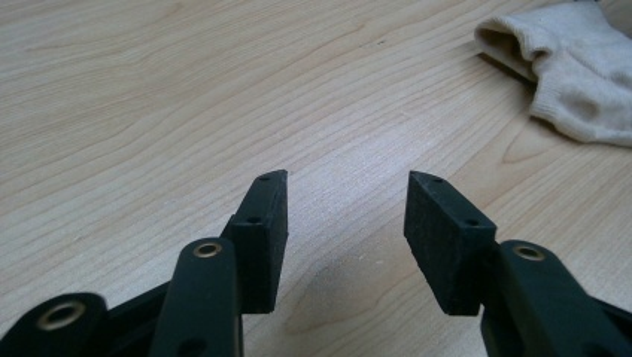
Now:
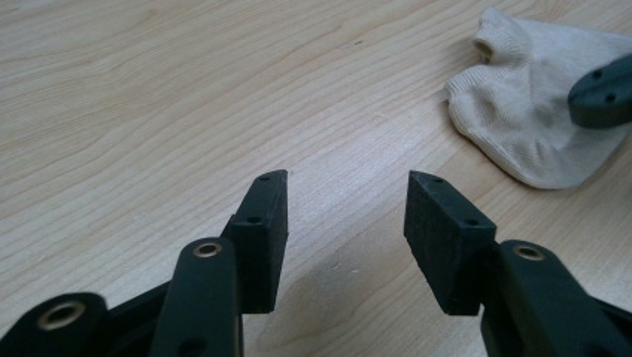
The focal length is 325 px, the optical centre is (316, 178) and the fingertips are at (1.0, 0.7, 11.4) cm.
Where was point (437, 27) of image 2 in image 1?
[460, 29]
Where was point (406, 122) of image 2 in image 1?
[428, 121]
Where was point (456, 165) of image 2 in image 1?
[478, 164]
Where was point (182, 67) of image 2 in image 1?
[209, 60]
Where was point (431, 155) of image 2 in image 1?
[453, 153]
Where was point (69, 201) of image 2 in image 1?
[102, 184]
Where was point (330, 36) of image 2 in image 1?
[353, 35]
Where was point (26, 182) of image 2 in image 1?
[59, 165]
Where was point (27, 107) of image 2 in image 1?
[60, 93]
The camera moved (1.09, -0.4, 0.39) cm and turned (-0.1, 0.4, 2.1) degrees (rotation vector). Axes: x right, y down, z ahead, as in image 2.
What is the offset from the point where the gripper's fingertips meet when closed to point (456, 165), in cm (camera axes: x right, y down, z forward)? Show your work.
Same point in image 1: (478, 164)
Lens distortion: small
Corrected for the turn = (478, 164) rotated by (0.1, -0.4, -2.1) degrees = (475, 158)
Disparity in x = 475 − 456 = 19 px
Pixels from centre = 475 − 316 = 159 px
Depth = (focal length × move right − pixels from centre × move ahead) / disparity = (325 × 1.09 − 159 × 0.39) / 19 = (354.25 − 62.01) / 19 = 292.24 / 19 = 15.4 cm
Right of the camera = (x − centre x) × depth / focal length = (456 − 316) × 15.4 / 325 = 6.6 cm
Down from the camera = (y − centre y) × depth / focal length = (165 − 178) × 15.4 / 325 = -0.6 cm
From the fingertips = (right, down, depth) − fingertips = (6.6, -0.6, 15.4) − (1.0, 0.7, 11.4) = (5.6, -1.3, 4.0) cm
Would closing now pinch that exact spot? no
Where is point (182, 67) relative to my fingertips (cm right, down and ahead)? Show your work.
Same point in image 1: (209, 60)
Lens distortion: small
Corrected for the turn = (209, 60) rotated by (0.1, -0.4, -2.1) degrees = (202, 63)
Disparity in x = 202 − 182 = 20 px
Pixels from centre = 202 − 316 = -114 px
Depth = (focal length × move right − pixels from centre × move ahead) / disparity = (325 × 1.09 − (-114) × 0.39) / 20 = (354.25 − (-44.46)) / 20 = 398.71 / 20 = 19.9 cm
Right of the camera = (x − centre x) × depth / focal length = (182 − 316) × 19.9 / 325 = -8.2 cm
Down from the camera = (y − centre y) × depth / focal length = (67 − 178) × 19.9 / 325 = -6.8 cm
From the fingertips = (right, down, depth) − fingertips = (-8.2, -6.8, 19.9) − (1.0, 0.7, 11.4) = (-9.2, -7.5, 8.5) cm
Would closing now pinch that exact spot? no
